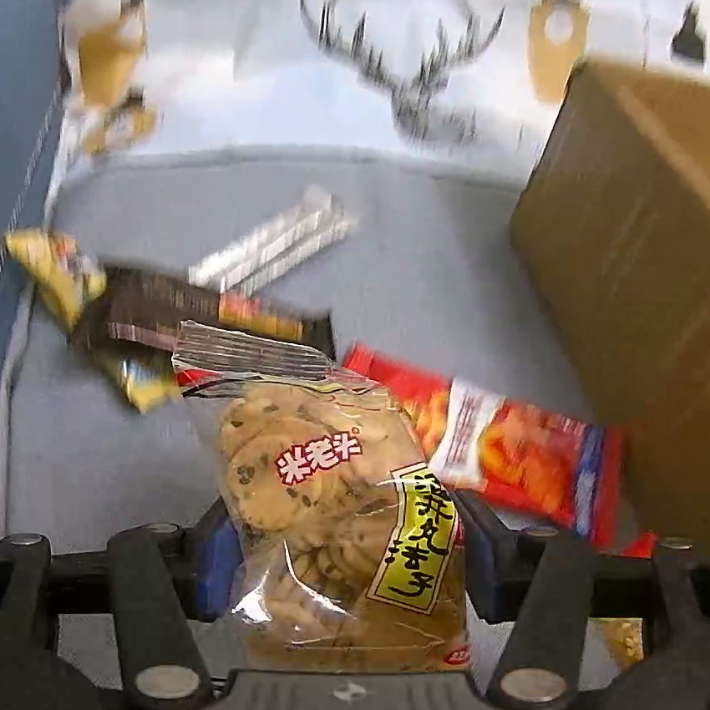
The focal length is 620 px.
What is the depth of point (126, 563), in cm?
8.7
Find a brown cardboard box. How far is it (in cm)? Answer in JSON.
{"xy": [671, 202], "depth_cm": 23.5}
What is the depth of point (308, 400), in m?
0.136
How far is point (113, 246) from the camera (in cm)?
32.4
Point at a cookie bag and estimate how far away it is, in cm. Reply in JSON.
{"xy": [351, 580], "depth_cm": 12.0}
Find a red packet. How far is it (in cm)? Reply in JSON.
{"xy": [531, 458], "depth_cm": 26.4}
